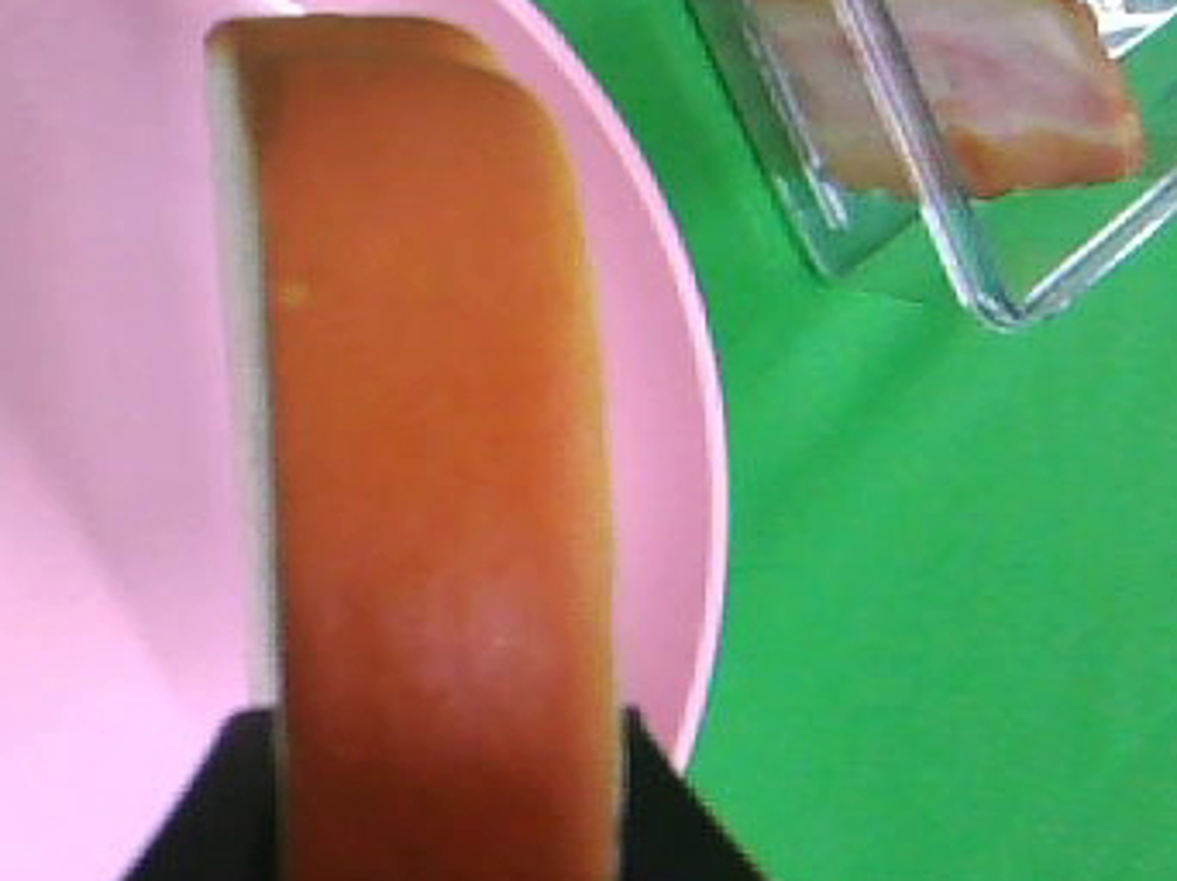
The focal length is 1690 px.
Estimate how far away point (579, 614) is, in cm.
8.6
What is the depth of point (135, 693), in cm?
25.8
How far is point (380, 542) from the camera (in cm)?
8.5
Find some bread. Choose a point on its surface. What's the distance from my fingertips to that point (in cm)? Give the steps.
Where the fingertips would meet: at (419, 829), depth ≈ 12.1 cm
Bread: at (400, 166), depth ≈ 9.0 cm
Forward = object depth − fingertip depth = 9.0 − 12.1 = -3.1 cm
Right of the fingertips ≈ -0.1 cm
Down from the fingertips ≈ -4.3 cm
Total distance = √(forward² + right² + down²) = √((-3.1)² + (-0.1)² + (-4.3)²) = 5.3 cm
